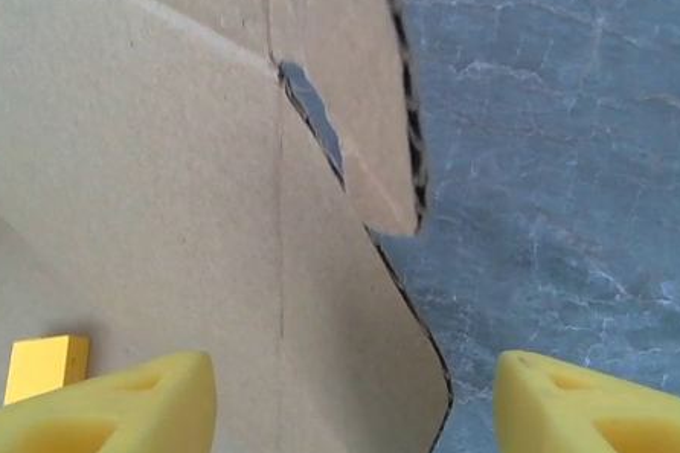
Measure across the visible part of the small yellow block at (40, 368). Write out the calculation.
Real size ≈ 3.5 cm
Edge pixels: (10, 372), (87, 362)
Size in pixels = sqrt((87 - 10)^2 + (372 - 362)^2) = 78 px
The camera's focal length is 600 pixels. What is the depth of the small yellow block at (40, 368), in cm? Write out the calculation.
Depth = focal length * real size / size in pixels = 600 * 3.5 / 78 = 26.9 cm
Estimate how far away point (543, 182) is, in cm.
26.5
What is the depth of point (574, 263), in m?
0.25
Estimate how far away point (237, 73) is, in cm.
9.7
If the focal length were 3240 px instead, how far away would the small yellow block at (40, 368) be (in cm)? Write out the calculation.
Depth = focal length * real size / size in pixels = 3240 * 3.5 / 78 = 145.4 cm
